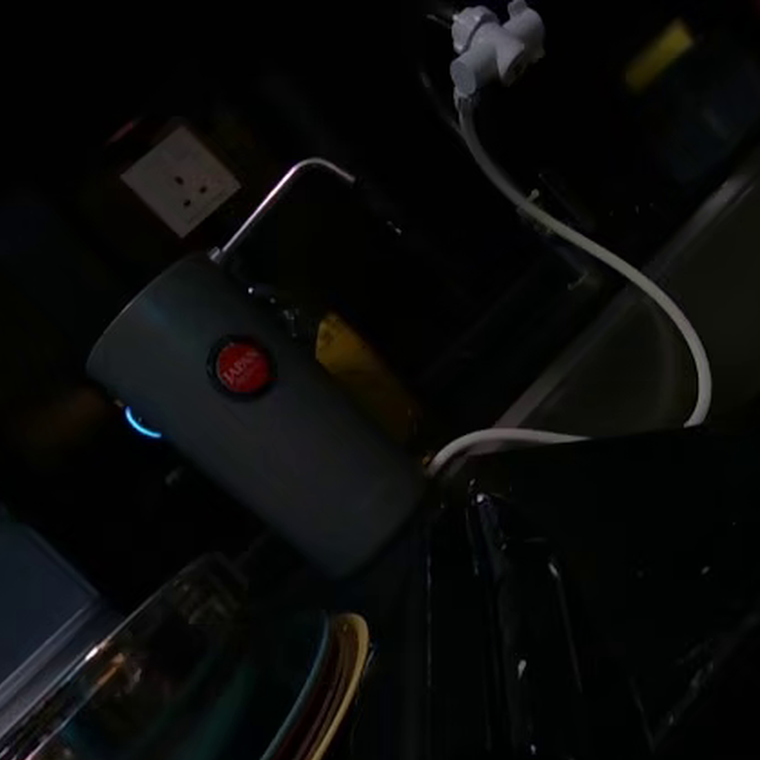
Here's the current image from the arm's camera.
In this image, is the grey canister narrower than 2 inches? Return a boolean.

false

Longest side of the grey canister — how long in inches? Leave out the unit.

9.4

